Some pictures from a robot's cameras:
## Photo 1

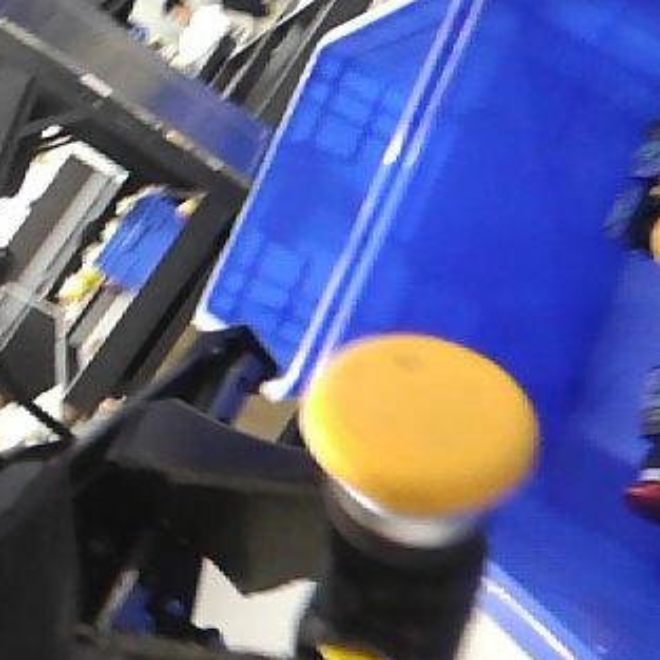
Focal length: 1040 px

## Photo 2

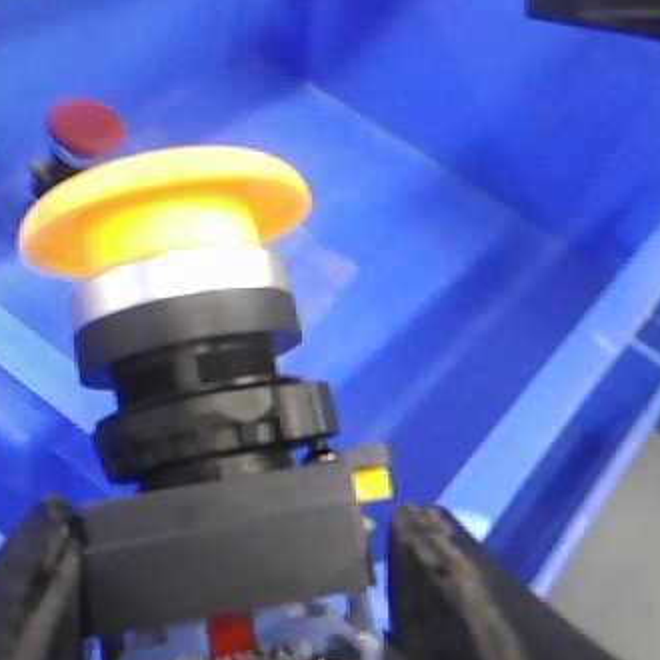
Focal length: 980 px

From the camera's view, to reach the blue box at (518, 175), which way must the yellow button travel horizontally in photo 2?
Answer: Right.
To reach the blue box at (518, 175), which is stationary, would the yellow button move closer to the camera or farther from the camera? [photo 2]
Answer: Farther.
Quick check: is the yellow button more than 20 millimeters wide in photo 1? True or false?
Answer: True.
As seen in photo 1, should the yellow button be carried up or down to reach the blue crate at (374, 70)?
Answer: Up.
